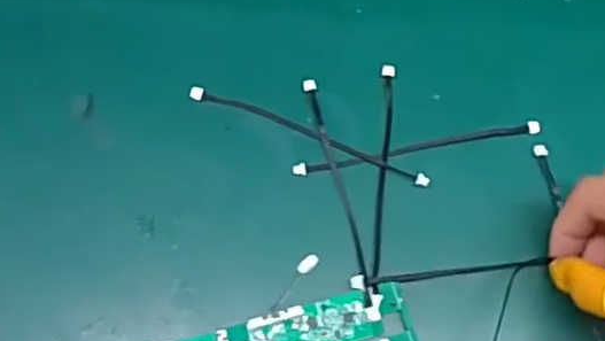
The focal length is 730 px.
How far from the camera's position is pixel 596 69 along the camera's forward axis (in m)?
0.39

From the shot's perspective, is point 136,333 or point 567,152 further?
point 567,152

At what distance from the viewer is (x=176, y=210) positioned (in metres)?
0.36

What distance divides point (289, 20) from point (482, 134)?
0.12m

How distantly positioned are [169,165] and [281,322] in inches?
3.87

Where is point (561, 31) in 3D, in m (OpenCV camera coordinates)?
(0.142, -0.076, 0.401)

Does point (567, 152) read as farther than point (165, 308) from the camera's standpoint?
Yes

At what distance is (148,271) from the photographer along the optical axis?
0.35 meters

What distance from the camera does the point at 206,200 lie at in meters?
0.36

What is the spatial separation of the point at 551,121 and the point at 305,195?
13.4 centimetres

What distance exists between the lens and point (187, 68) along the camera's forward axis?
387 millimetres

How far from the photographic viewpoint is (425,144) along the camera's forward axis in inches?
14.94

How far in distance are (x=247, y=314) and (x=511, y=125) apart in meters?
0.17

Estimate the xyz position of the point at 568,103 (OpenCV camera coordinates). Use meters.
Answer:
(0.139, -0.035, 0.385)

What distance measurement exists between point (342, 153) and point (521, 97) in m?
0.10

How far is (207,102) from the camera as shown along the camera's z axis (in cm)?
38.0

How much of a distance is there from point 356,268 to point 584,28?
7.31 inches

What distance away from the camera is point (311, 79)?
38.4 cm

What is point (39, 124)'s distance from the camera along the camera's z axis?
37.6 cm

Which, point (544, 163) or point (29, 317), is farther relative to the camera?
point (544, 163)

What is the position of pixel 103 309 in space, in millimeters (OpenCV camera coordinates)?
(-92, 64, 340)
